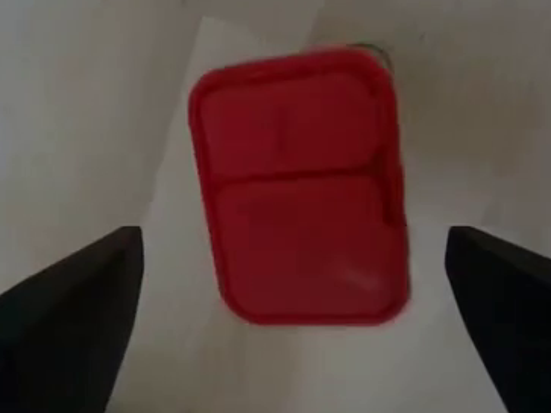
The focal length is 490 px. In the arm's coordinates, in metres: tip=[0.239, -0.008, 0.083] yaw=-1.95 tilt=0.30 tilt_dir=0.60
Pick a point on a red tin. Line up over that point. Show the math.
Red tin: pixel (302, 187)
Going straight down, the gripper lands at: (303, 236)
Gap right in the image ≈ 0.000 m
Gap up in the image ≈ 0.012 m
Image right, in the arm's axes = (cos(yaw), sin(yaw)) = (cos(-1.95), sin(-1.95)) = (-0.370, -0.929)
Image up, in the arm's axes = (-sin(yaw), cos(yaw)) = (0.929, -0.370)
Move = gap right · image right + gap up · image up = 0.000 · (-0.370, -0.929) + 0.012 · (0.929, -0.370) = (0.011, -0.004) m
New position = tip + move = (0.239, -0.008) + (0.011, -0.004) = (0.250, -0.012) m
Length of the move = √(0.011² + (-0.004)²) = 0.012 m
Lined up already (within 0.02 m)? 0.012 < 0.02, so yes
